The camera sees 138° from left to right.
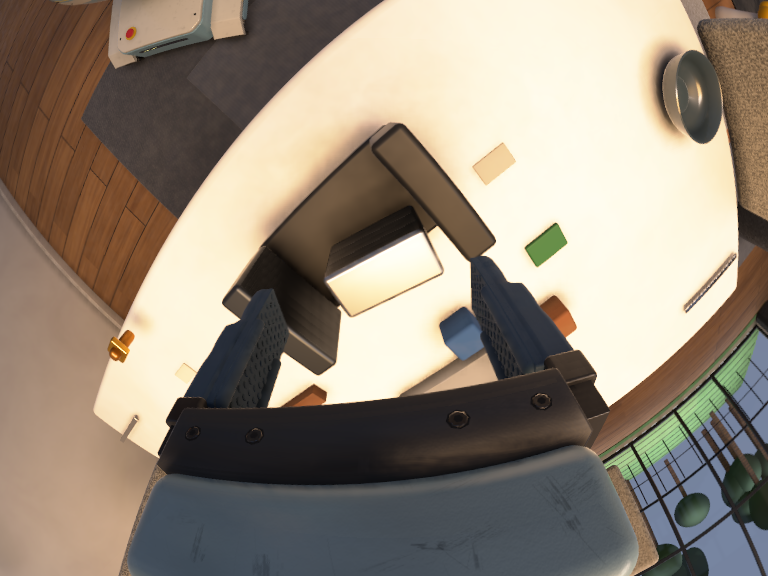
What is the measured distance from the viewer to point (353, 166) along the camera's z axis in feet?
0.99

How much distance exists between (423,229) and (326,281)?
0.10 m

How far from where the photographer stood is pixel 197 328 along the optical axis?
44.7 centimetres

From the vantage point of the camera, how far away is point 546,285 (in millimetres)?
438

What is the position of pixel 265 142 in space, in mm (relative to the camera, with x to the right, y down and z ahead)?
(-136, -166, 321)

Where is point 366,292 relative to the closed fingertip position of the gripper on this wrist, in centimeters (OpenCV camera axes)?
(-1.1, -0.1, 12.9)

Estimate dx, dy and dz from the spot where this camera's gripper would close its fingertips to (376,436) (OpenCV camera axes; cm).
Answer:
(0.4, 2.4, -9.6)

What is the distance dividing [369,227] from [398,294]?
0.272 ft

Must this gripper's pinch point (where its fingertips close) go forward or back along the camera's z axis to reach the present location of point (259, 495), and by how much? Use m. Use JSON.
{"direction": "back", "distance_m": 0.107}

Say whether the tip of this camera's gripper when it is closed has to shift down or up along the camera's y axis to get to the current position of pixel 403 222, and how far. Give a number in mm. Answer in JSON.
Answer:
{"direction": "up", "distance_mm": 65}

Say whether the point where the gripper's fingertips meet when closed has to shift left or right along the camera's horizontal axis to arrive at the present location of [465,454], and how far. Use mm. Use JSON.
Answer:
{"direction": "right", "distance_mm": 20}

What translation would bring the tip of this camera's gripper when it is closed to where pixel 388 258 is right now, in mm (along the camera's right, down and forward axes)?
(9, -30, 113)

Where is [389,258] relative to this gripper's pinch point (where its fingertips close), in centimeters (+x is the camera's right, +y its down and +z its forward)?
(1.0, -3.0, 11.3)

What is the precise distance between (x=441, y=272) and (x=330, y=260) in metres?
0.11

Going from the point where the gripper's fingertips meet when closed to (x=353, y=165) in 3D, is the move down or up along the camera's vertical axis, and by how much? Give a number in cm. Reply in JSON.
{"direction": "up", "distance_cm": 12.7}

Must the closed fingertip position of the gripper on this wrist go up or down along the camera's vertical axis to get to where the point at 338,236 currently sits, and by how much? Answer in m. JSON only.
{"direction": "up", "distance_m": 0.060}

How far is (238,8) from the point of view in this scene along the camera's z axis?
0.61 metres

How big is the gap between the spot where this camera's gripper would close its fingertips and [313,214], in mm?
202

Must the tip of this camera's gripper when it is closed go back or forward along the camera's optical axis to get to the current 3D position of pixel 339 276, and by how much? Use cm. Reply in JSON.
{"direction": "forward", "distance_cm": 12.0}

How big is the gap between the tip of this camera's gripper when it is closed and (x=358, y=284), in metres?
0.13
